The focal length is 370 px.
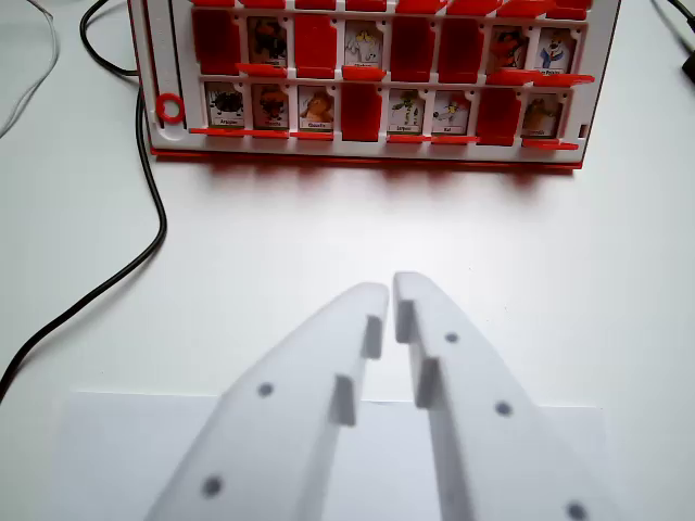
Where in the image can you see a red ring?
(169, 107)

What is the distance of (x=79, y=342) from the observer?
0.220 m

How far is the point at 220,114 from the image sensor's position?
0.874 ft

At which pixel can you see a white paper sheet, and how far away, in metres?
(119, 445), 0.197 metres

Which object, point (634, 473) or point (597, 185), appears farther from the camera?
point (597, 185)

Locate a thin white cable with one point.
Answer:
(55, 49)

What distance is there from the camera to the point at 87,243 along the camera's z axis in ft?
0.810

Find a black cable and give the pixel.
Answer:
[129, 266]

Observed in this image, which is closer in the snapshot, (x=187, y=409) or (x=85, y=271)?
(x=187, y=409)

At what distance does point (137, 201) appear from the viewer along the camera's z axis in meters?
0.261

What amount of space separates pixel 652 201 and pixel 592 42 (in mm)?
119

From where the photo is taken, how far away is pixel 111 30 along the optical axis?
32.9cm

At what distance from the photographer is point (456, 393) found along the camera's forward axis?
2.49 inches

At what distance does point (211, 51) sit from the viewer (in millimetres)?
244

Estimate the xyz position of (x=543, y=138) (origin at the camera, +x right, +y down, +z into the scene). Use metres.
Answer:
(0.137, -0.080, 0.270)

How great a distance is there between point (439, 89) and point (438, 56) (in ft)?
0.065

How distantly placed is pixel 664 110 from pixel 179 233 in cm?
38.7

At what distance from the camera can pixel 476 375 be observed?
0.067m

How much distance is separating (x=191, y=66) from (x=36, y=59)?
0.592ft

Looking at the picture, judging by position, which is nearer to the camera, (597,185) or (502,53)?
(502,53)

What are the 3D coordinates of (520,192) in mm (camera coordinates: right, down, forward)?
(121, -41, 271)
